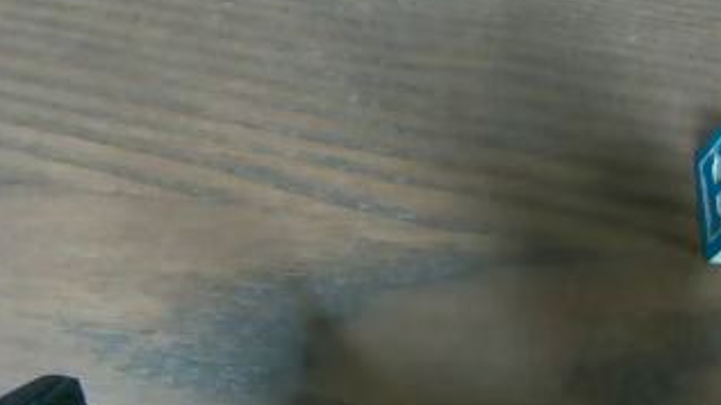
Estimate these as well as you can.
| front-most of the spot at column 533, row 274, the spot at column 205, row 10 | spot at column 533, row 274 |
| the spot at column 387, row 64 depth (cm) | 20.9 |
| the spot at column 153, row 362 distance from lens (cm) | 18.4 |
